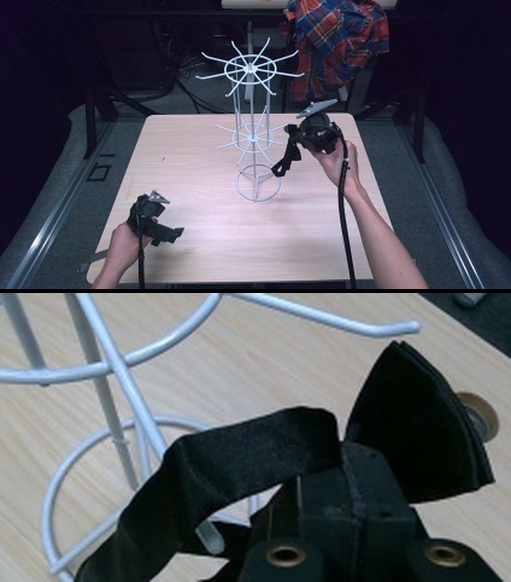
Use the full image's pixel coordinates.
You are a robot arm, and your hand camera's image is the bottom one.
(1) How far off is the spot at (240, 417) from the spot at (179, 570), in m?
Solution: 0.118 m
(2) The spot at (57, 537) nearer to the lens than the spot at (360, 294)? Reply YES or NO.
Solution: YES
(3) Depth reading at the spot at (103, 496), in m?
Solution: 0.320 m
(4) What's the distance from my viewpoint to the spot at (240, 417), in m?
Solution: 0.358 m
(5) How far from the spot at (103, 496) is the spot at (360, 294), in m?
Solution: 0.284 m
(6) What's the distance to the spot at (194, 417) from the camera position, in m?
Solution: 0.355 m
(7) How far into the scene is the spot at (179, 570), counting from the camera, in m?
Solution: 0.308 m
